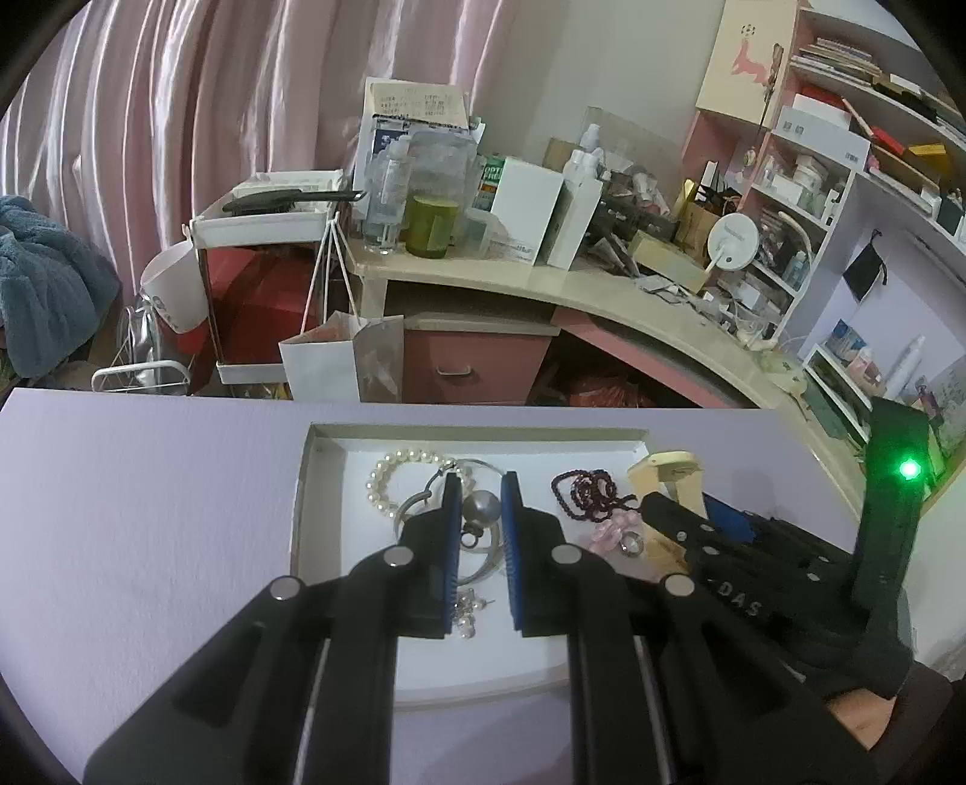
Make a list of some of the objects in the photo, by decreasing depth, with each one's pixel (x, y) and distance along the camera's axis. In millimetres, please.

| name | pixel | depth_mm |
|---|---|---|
| white box | [573, 213] | 631 |
| white box | [526, 197] | 589 |
| white paper bag | [346, 358] | 495 |
| white tray | [306, 222] | 410 |
| pearl bracelet | [377, 480] | 250 |
| silver bangle | [494, 556] | 232 |
| white tray | [335, 527] | 219 |

